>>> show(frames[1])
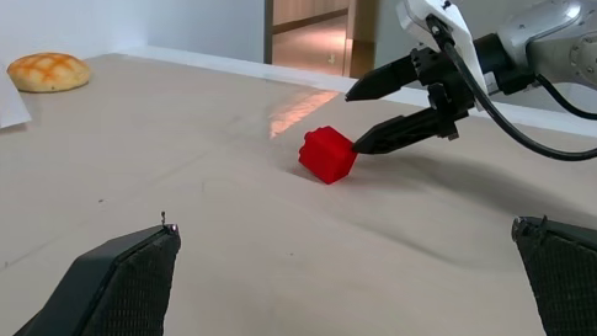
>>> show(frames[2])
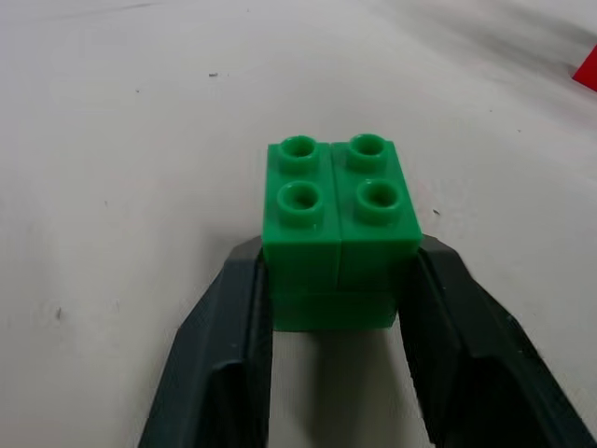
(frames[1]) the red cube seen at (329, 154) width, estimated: 4.8 centimetres
